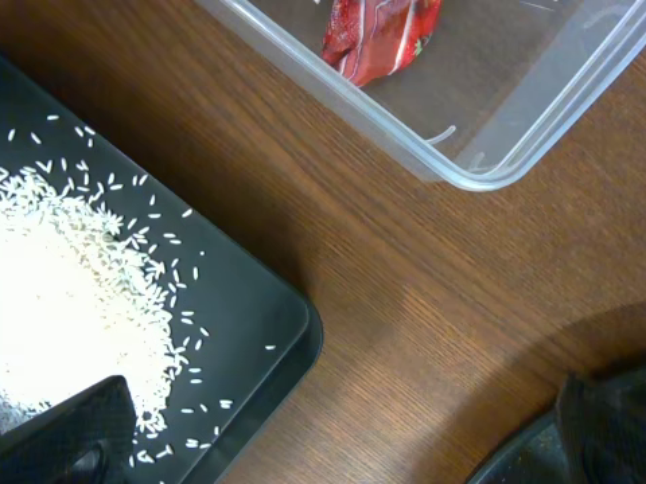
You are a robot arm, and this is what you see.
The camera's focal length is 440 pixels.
Q1. how about pixel (x=372, y=182), is it farther than 500 millimeters from the camera
[A] Yes
[B] No
A1. [B]

Q2. Quick one: depth of pixel (x=183, y=98)?
[A] 249 millimeters
[B] 139 millimeters
A2. [A]

Q3. please estimate depth for pixel (x=326, y=421)
[A] 253 millimeters
[B] 82 millimeters
[C] 119 millimeters
[D] 173 millimeters
A3. [A]

Q4. Camera distance of pixel (x=167, y=66)?
[A] 249 millimeters
[B] 141 millimeters
[C] 45 millimeters
[D] 80 millimeters
A4. [A]

Q5. How far into the scene is pixel (x=637, y=188), counting from the camera?
[A] 239 millimeters
[B] 111 millimeters
A5. [A]

Q6. How far away from the viewer does pixel (x=209, y=227) sit?
[A] 2522 millimeters
[B] 1163 millimeters
[C] 536 millimeters
[D] 247 millimeters
A6. [D]

Q7. Estimate how far pixel (x=319, y=402) lies from pixel (x=209, y=227) in the physical scene.
[A] 82 millimeters
[B] 118 millimeters
A7. [B]

